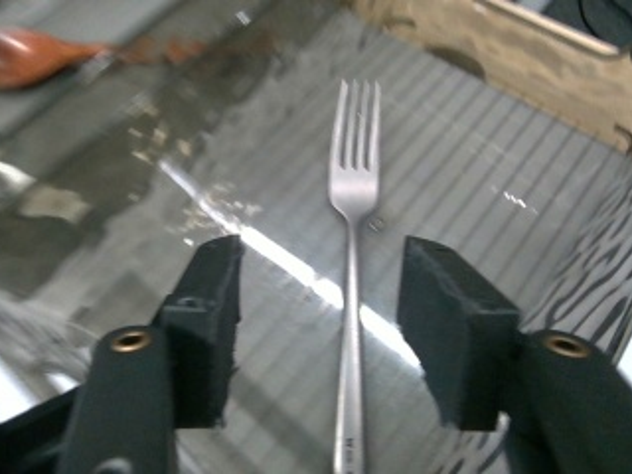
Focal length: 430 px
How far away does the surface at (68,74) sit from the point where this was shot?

It's about 23.6cm away.

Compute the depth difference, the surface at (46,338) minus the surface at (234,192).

Looks like -6.4cm.

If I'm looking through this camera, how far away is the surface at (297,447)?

It's about 16.7cm away.

